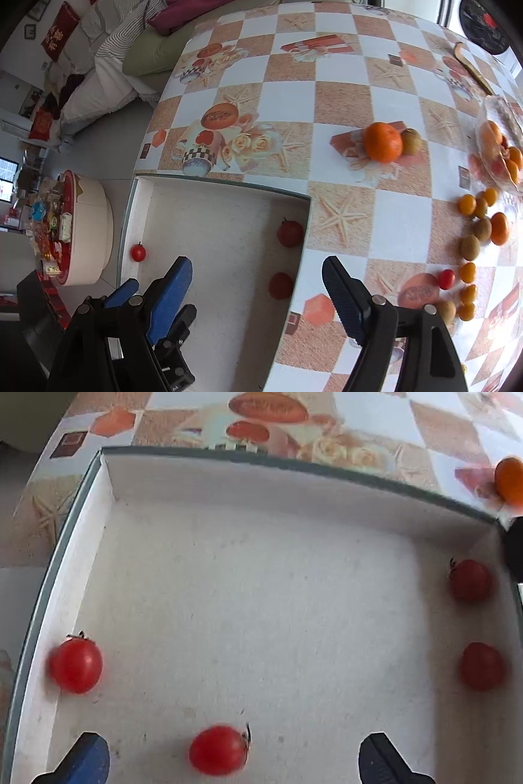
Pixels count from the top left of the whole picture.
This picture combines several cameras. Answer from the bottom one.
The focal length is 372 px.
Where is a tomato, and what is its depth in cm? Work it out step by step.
Position in the image: (217, 749)
Opposite edges: (188, 751), (248, 751)
Size in pixels = 248 - 188 = 60 px
Real size ≈ 2.2 cm
Distance = focal length * real size / size in pixels = 372 * 2.2 / 60 = 13.6 cm
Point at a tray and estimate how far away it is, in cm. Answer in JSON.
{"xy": [291, 485], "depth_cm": 16.7}
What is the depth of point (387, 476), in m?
0.203
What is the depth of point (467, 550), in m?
0.181
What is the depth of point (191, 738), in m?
0.144
